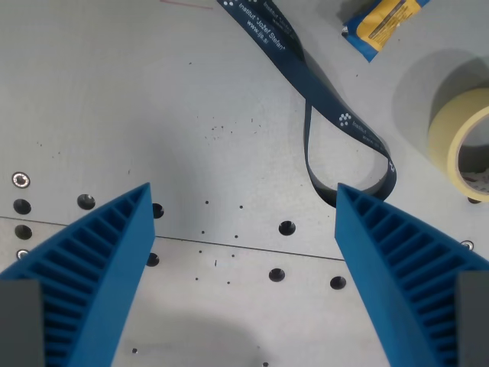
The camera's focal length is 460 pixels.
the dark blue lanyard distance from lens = 15.7 inches
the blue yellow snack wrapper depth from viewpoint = 15.0 inches
